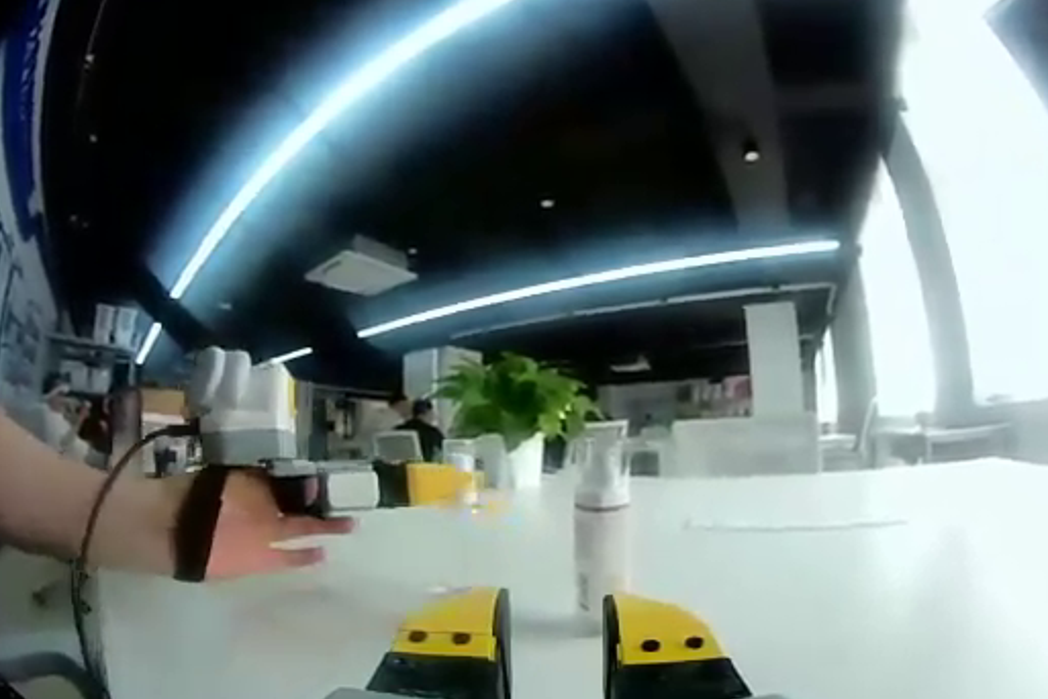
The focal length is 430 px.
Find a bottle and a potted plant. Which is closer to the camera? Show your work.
Bottle: at (601, 518), depth ≈ 24.6 cm
Potted plant: at (519, 399), depth ≈ 93.9 cm
Compare the depths: 24.6 < 93.9
Answer: bottle
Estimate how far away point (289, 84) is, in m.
1.596
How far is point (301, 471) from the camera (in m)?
0.216
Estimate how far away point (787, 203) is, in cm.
301.1
